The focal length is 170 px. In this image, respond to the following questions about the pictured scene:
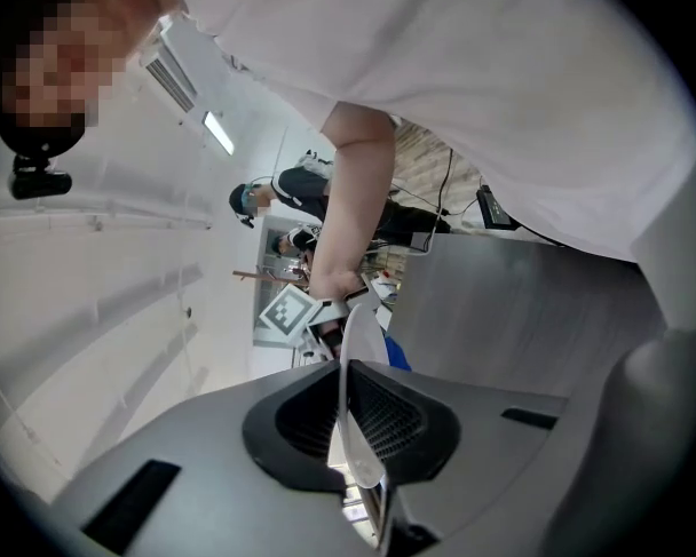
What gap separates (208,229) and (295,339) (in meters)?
4.581

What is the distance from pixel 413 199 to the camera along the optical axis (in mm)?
2043

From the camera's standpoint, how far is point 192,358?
317.9 cm

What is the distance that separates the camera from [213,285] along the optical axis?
3608mm

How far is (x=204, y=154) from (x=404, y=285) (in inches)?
163.25

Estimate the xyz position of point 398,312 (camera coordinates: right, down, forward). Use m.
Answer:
(0.262, 0.177, 0.866)

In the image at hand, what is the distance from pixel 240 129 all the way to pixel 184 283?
3678 mm

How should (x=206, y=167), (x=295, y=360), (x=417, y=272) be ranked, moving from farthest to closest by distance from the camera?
(x=295, y=360) > (x=206, y=167) > (x=417, y=272)

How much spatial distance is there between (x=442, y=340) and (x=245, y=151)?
481.0 cm

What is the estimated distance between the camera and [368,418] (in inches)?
3.27

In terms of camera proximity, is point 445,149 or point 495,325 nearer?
point 495,325

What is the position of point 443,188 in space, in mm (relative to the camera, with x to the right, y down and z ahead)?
(984, -925, 1538)

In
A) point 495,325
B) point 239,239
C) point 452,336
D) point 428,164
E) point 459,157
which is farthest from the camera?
point 239,239

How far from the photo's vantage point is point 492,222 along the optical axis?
391 millimetres

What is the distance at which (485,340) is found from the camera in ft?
1.386

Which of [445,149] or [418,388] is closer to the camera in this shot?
[418,388]

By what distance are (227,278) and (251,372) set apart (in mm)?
2909

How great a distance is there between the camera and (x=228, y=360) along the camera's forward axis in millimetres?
4058

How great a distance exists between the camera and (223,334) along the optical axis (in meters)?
3.917

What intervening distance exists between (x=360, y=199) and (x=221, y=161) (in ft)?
15.291

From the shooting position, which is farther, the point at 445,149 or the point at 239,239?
the point at 239,239

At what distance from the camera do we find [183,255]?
2.698 meters

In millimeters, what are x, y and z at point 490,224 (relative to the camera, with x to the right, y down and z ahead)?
(398, -149, 396)
